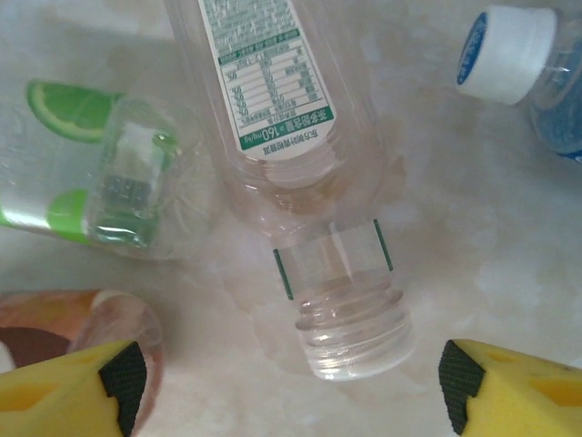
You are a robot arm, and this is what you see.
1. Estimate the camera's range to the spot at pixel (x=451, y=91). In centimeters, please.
16.2
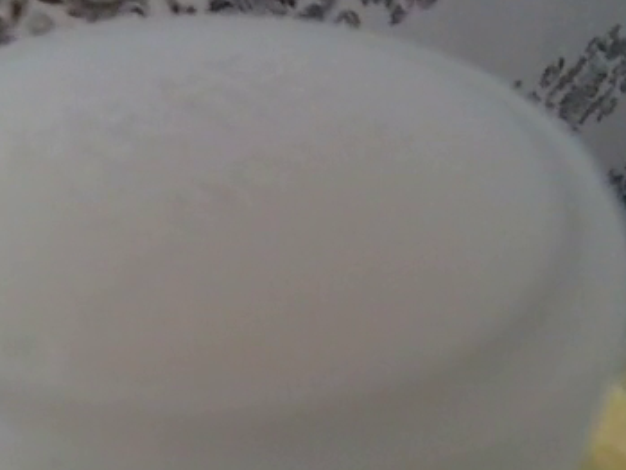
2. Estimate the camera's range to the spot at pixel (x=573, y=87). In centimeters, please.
35.5
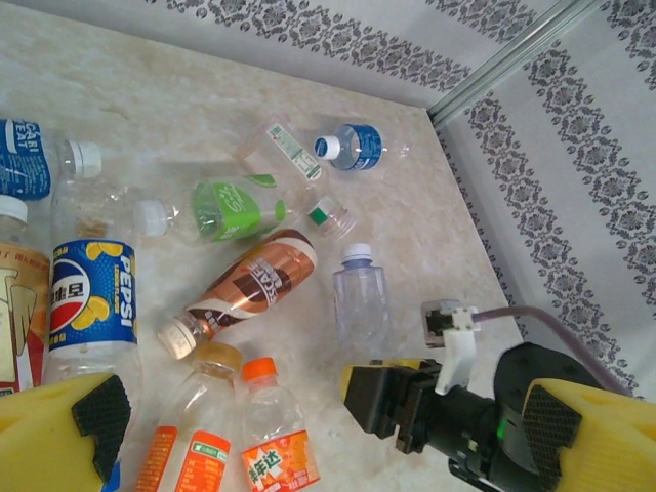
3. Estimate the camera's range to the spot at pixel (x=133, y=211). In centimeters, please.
35.3
